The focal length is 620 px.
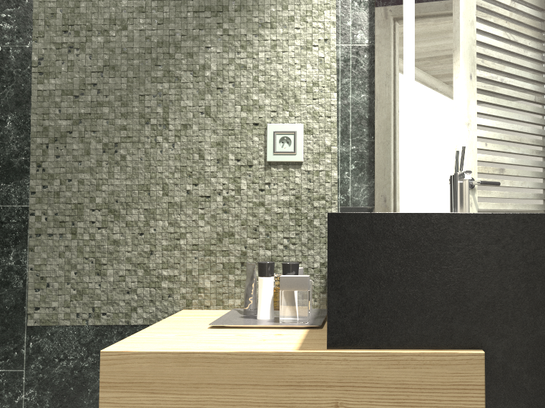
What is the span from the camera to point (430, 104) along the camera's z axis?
6.61 feet

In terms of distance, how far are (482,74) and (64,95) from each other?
1418mm

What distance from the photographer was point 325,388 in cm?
146

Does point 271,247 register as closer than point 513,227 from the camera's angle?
No

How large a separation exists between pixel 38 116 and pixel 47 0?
40 cm

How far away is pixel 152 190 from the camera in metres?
2.20

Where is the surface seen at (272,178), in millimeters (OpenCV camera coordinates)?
(1, -85, 2135)

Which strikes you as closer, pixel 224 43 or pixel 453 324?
pixel 453 324

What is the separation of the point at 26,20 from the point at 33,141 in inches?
16.6

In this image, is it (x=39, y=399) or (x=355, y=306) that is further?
(x=39, y=399)

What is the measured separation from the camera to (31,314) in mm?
2250

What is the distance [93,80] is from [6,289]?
76 cm

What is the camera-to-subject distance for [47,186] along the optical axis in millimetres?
2256

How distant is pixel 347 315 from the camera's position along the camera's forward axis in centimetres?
148

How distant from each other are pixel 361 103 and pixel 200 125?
0.55m

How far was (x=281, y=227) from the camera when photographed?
213 centimetres

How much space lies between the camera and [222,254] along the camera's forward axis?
2155 mm

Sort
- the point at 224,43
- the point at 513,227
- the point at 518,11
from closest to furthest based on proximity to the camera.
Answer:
the point at 513,227 → the point at 518,11 → the point at 224,43

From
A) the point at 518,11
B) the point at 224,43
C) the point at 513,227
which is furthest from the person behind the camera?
the point at 224,43

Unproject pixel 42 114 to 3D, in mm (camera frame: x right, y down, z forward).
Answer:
(-773, -307, 2264)

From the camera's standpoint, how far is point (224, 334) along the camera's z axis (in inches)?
67.0

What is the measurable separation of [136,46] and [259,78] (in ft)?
1.44

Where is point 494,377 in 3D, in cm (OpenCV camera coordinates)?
(52, 41, 142)
